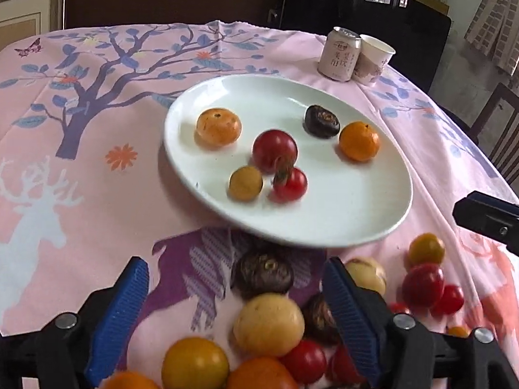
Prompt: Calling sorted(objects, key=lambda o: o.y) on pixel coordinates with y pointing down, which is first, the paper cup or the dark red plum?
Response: the paper cup

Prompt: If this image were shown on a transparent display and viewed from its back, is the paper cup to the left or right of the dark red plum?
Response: left

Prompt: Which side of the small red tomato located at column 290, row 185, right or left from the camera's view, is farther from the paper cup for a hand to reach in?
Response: left

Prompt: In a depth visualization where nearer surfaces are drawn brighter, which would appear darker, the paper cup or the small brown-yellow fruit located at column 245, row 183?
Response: the paper cup

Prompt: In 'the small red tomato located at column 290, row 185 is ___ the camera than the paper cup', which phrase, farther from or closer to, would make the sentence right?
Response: closer to

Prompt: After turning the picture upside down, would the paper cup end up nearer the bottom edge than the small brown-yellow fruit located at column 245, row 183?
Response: yes

